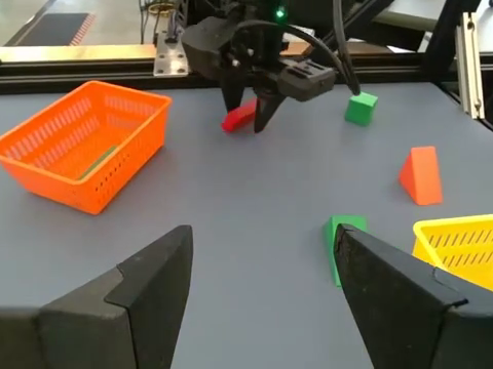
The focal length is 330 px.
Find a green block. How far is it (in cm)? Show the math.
Location: (361, 108)
Opposite edges: (355, 123), (365, 93)
Apparent size = √((365 − 355)² + (123 − 93)²) = 32 px
Real size ≈ 4.0 cm
Distance from the camera = focal length × real size / apparent size = 330 × 4.0 / 32 = 41.2 cm
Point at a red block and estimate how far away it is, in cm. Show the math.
Location: (420, 170)
Opposite edges: (416, 147), (423, 204)
Apparent size = √((423 − 416)² + (204 − 147)²) = 57 px
Real size ≈ 5.8 cm
Distance from the camera = focal length × real size / apparent size = 330 × 5.8 / 57 = 33.6 cm
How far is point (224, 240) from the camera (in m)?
0.30
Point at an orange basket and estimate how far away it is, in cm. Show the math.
Location: (80, 148)
Opposite edges: (30, 192), (127, 88)
Apparent size = √((127 − 30)² + (192 − 88)²) = 142 px
Real size ≈ 15.0 cm
Distance from the camera = focal length × real size / apparent size = 330 × 15.0 / 142 = 34.9 cm
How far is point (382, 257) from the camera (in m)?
0.08
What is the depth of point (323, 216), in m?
0.32
